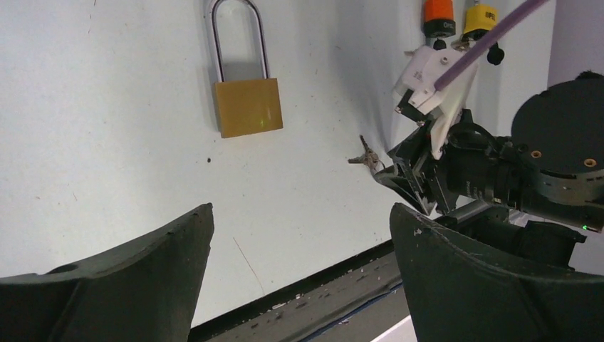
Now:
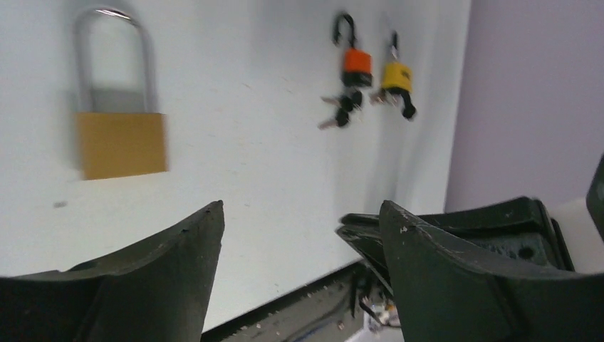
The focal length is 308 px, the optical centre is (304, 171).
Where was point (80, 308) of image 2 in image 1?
on the gripper
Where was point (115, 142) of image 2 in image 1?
[244, 104]
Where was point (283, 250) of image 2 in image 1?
[378, 200]
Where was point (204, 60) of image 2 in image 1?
[301, 28]
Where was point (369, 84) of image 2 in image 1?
[452, 31]
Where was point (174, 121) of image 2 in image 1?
[282, 85]
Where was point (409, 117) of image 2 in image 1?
[498, 63]
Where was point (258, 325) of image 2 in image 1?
[361, 269]
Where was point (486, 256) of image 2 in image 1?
on the gripper
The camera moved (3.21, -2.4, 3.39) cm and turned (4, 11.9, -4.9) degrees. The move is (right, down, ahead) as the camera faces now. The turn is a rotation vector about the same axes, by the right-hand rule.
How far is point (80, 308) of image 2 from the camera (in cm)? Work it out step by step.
Same point in image 1: it moves with the camera, so can't triangulate
Depth ≈ 5.5 cm
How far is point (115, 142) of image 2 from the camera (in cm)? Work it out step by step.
Same point in image 1: (244, 104)
Lens distortion: small
With the camera's turn undone = (244, 104) rotated by (-4, -11.9, 4.9) degrees = (181, 115)
Shift in x = 181 − 115 = 66 px
Pixels from centre = 181 − 304 = -123 px
Depth = (focal length × move right − pixels from centre × move ahead) / shift = (308 × 3.21 − (-123) × 3.39) / 66 = (988.68 − (-416.97)) / 66 = 1405.65 / 66 = 21.3 cm
